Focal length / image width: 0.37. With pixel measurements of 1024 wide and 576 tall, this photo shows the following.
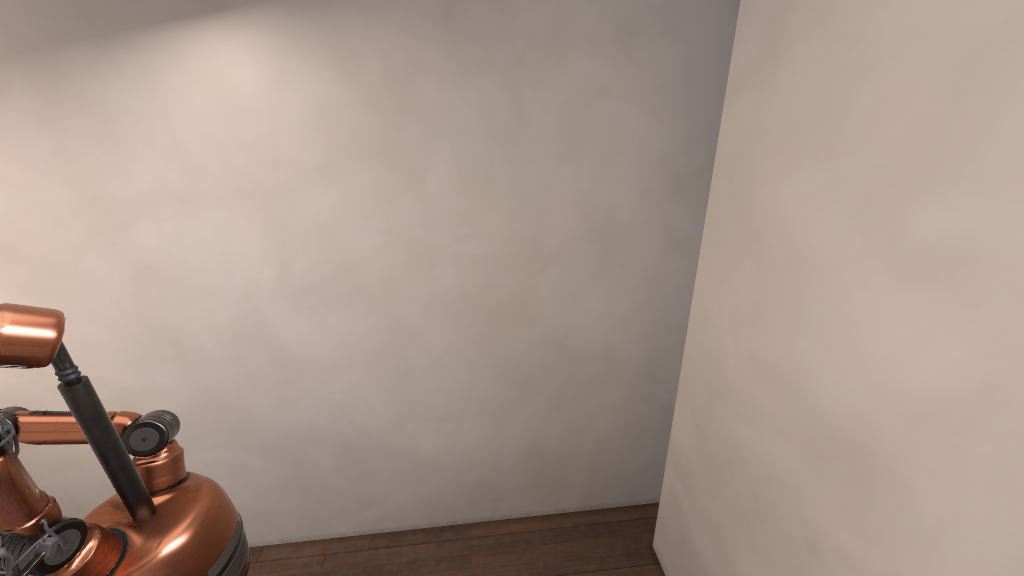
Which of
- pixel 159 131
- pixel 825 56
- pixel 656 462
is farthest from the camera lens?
pixel 656 462

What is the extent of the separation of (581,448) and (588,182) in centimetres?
136.0

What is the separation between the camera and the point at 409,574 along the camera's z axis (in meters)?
1.991

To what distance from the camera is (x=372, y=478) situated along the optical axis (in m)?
2.043

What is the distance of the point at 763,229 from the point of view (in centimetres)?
113.7

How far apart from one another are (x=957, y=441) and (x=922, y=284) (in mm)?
276

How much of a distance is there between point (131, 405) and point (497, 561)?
182.9 centimetres

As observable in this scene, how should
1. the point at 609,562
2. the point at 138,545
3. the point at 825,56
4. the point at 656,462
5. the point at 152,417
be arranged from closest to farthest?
the point at 825,56, the point at 138,545, the point at 152,417, the point at 609,562, the point at 656,462

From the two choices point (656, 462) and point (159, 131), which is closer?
point (159, 131)

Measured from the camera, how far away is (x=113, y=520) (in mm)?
1102

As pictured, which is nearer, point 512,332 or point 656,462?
point 512,332

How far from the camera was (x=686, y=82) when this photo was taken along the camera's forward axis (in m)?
1.467

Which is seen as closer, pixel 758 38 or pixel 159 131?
pixel 758 38

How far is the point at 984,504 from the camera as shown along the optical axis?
2.184 ft

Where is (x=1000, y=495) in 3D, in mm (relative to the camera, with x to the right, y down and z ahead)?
(781, 332, 644)

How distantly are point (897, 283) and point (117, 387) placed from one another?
263.3 centimetres

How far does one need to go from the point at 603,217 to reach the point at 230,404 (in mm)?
1823

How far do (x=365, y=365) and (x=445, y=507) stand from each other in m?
0.967

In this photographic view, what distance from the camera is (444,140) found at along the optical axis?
4.799 feet

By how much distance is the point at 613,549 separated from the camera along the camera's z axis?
2.077 meters

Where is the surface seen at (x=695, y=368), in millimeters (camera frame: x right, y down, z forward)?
(707, 310, 1552)

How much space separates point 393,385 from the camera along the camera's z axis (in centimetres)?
184.2

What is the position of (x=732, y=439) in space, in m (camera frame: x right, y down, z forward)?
(0.736, 0.506, 1.345)
